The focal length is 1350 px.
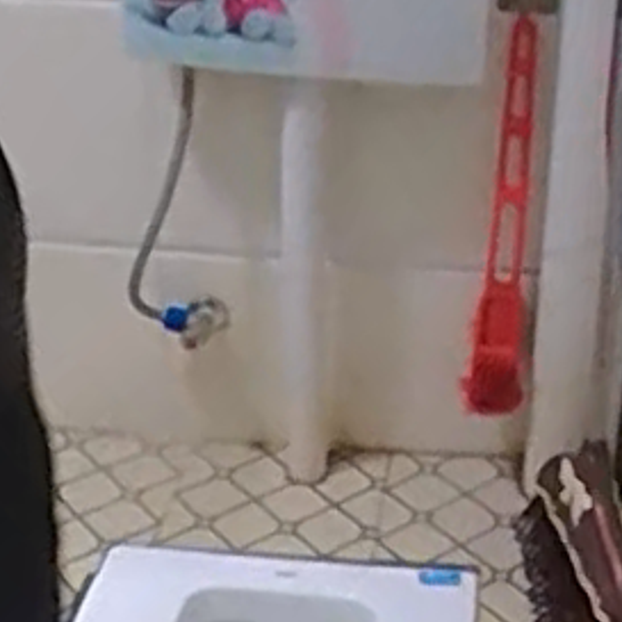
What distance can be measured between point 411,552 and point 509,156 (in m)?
0.468

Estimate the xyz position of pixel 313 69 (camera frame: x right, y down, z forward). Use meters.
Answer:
(0.003, -0.239, 1.357)

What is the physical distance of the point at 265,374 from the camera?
5.432 ft

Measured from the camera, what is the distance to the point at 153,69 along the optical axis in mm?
1417

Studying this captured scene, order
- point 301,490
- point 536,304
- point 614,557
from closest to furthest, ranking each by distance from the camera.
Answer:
1. point 614,557
2. point 536,304
3. point 301,490

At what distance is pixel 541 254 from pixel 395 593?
1.359ft

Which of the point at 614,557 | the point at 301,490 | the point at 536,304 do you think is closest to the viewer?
the point at 614,557

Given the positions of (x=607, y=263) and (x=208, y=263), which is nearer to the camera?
(x=607, y=263)

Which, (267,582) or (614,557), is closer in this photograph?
(614,557)

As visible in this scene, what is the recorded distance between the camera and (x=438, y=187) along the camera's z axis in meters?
1.585

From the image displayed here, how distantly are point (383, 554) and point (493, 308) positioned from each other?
31.4 cm

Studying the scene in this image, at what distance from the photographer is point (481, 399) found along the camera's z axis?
5.223 ft

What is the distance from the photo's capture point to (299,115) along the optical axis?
146.6cm

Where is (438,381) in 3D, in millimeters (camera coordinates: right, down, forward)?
(155, 86, 1639)

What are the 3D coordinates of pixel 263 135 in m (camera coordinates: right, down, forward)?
(-0.052, -0.192, 1.506)

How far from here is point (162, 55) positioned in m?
1.407

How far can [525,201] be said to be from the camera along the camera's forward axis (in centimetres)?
146.8

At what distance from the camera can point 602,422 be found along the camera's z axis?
1.419 m

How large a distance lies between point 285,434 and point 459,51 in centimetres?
55.1

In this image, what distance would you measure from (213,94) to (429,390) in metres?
0.440

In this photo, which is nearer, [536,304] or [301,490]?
[536,304]

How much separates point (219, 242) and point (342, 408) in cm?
29.1

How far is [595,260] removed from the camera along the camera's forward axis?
1373 mm
